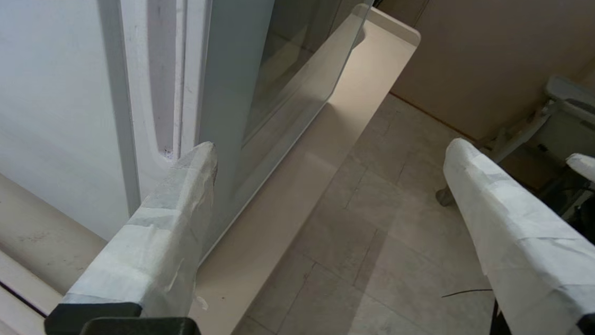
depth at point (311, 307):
1.28 meters.
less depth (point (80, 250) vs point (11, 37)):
Point (11, 37).
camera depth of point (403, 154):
2.00 meters.
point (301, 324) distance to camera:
1.23 meters.
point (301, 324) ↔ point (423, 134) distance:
1.46 meters.
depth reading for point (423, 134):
2.19 meters.
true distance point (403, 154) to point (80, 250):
1.88 meters.
